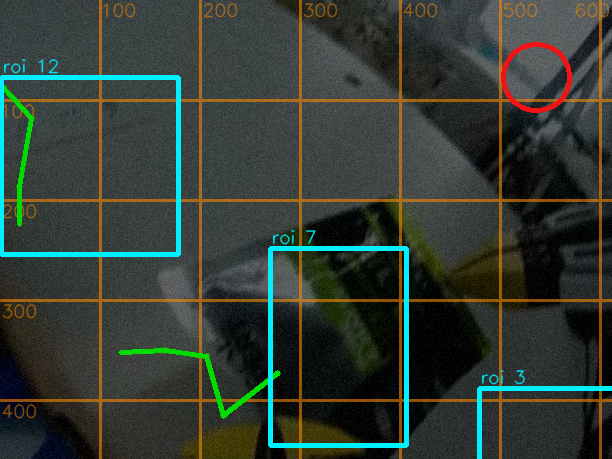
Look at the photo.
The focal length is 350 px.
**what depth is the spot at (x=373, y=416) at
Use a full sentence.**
The spot at (x=373, y=416) has a depth from the camera of 0.140 metres.

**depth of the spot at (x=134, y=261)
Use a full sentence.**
The z-distance from the camera to the spot at (x=134, y=261) is 0.203 metres.

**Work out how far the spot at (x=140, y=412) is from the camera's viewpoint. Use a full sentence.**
From the lens, the spot at (x=140, y=412) is about 0.151 metres away.

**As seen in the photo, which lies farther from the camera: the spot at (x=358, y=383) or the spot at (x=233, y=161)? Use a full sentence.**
Between the spot at (x=358, y=383) and the spot at (x=233, y=161), the more distant from the lens is the spot at (x=233, y=161).

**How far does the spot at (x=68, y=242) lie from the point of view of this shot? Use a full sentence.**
In this image, the depth of the spot at (x=68, y=242) is roughly 0.189 metres.

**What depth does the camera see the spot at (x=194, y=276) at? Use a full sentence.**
The distance between the lens and the spot at (x=194, y=276) is 0.131 metres.

